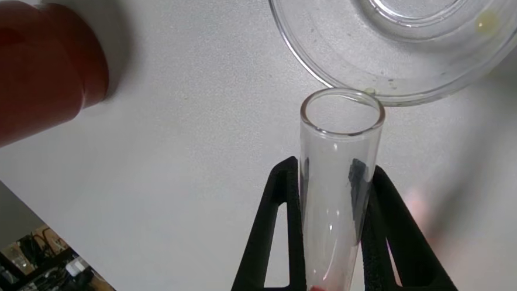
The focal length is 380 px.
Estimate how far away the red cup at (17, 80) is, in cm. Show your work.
Real size ≈ 8.4 cm
Edges: (17, 1), (17, 140)
Size in pixels = 140 - 1 = 139 px
Distance = focal length · real size / size in pixels = 380 · 8.4 / 139 = 23.0 cm
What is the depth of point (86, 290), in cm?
254.2
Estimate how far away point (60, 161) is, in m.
0.364
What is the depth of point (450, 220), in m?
0.193
